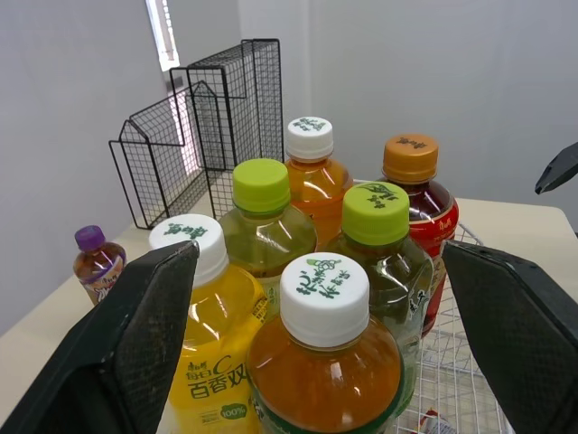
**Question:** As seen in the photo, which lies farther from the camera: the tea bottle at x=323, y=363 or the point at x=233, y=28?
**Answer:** The point at x=233, y=28.

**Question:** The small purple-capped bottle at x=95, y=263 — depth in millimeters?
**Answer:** 420 millimetres.

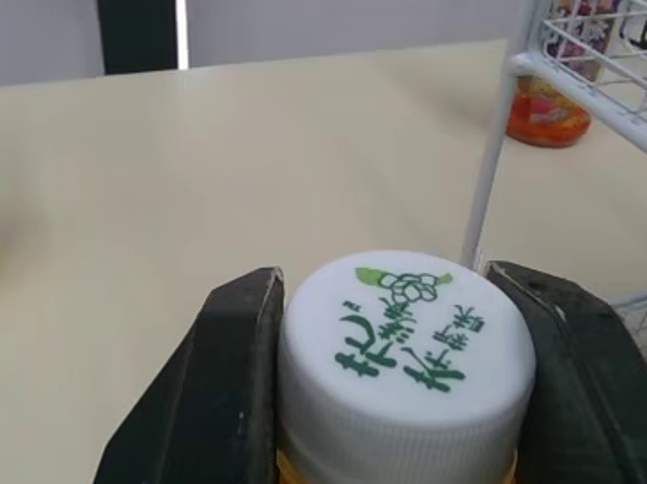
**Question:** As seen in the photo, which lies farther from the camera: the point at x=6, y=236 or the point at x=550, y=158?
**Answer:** The point at x=550, y=158.

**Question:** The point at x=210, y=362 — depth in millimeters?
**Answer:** 72 millimetres.

